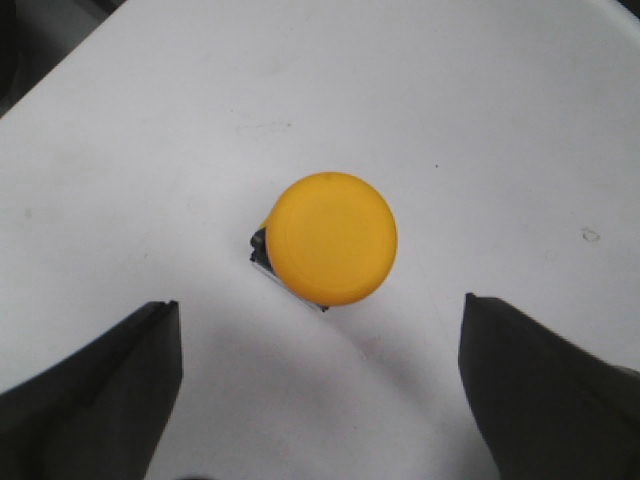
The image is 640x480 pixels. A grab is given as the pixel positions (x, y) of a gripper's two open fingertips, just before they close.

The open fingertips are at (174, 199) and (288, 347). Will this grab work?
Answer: No

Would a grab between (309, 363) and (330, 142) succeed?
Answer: Yes

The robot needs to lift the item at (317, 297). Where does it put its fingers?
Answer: [[264, 176], [375, 319]]

